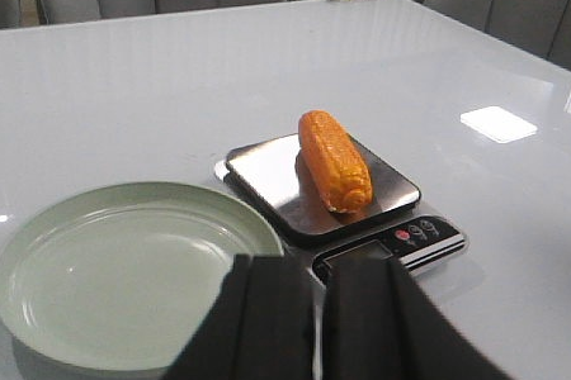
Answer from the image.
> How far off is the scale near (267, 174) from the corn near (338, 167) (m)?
My estimate is 0.077 m.
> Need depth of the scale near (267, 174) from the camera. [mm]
The depth is 540 mm.
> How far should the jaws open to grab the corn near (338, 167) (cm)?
The corn near (338, 167): about 4.2 cm.
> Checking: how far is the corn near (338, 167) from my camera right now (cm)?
About 49.2 cm from the camera.
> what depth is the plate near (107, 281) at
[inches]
I'd say 17.7 in.
